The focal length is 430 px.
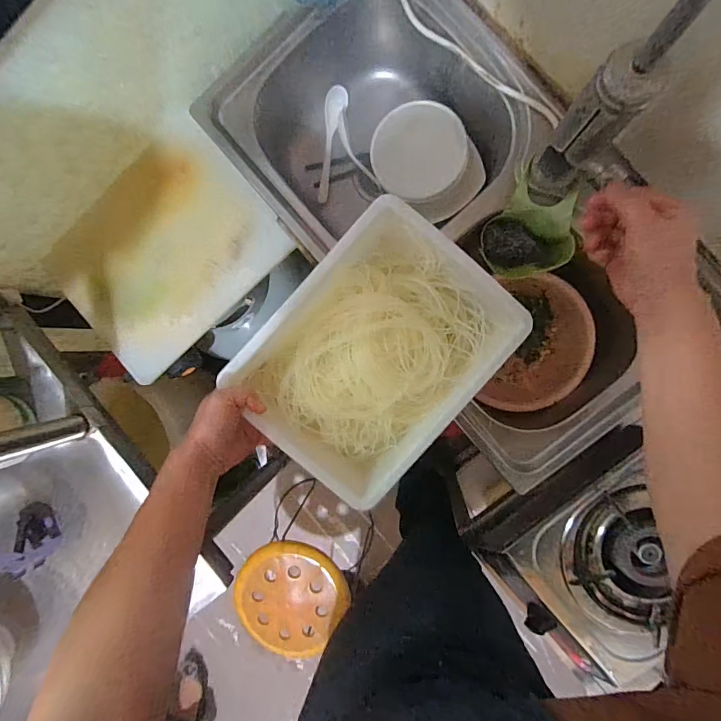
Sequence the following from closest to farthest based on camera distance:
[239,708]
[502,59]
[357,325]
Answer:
[357,325]
[502,59]
[239,708]

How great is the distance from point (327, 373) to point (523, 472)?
0.318 metres

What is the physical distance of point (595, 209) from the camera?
447 millimetres

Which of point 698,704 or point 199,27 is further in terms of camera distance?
point 199,27

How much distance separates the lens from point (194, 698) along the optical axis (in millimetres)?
1459

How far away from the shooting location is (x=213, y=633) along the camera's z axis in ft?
4.977

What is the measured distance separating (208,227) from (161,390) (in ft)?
1.226

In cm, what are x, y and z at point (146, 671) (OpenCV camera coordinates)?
(-16.6, 24.1, 32.3)

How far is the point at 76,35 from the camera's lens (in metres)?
0.523

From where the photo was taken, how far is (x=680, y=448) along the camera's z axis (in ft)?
1.248

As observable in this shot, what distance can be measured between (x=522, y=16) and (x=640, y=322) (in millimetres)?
404

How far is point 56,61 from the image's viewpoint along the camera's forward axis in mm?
522

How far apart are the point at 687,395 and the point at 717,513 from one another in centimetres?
9.9

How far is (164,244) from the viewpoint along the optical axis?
2.514 ft

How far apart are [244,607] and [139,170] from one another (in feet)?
3.256

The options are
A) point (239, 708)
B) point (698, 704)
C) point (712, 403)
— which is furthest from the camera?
point (239, 708)

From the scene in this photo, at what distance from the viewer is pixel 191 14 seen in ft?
2.012

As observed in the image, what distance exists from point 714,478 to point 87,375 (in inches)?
38.25

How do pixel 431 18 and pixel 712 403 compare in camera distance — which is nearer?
pixel 712 403

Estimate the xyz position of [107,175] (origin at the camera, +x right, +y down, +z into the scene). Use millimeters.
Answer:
(-425, -310, 706)

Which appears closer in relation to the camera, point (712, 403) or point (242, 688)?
point (712, 403)

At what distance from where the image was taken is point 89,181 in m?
0.691

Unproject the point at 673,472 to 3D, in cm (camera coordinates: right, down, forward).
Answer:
(27.8, 10.0, 38.4)
